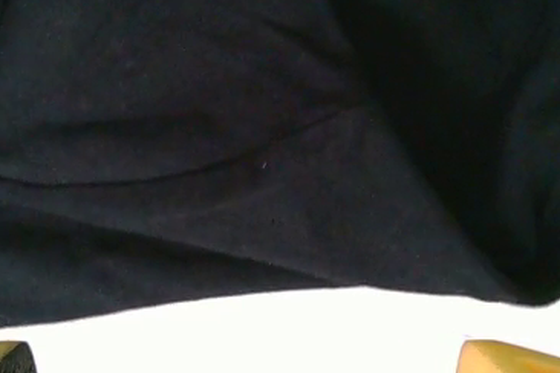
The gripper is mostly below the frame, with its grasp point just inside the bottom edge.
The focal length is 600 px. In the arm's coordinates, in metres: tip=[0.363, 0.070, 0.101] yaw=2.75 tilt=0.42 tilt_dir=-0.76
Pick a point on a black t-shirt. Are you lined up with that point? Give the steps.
Black t-shirt: pixel (110, 42)
Spot straight below the gripper: (358, 191)
Gap right in the image ≈ -0.078 m
Gap up in the image ≈ 0.037 m
Image right, in the arm's axes = (cos(yaw), sin(yaw)) = (cos(2.75), sin(2.75)) = (-0.924, 0.382)
Image up, in the arm's axes = (-sin(yaw), cos(yaw)) = (-0.382, -0.924)
Move = gap right × image right + gap up × image up = -0.078 × (-0.924, 0.382) + 0.037 × (-0.382, -0.924) = (0.058, -0.064) m
Goal = tip + move = (0.363, 0.070) + (0.058, -0.064) = (0.421, 0.006) m
Distance to move = √(0.058² + (-0.064)²) = 0.086 m
Lined up (within 0.02 m)? 0.086 ≥ 0.02, so no
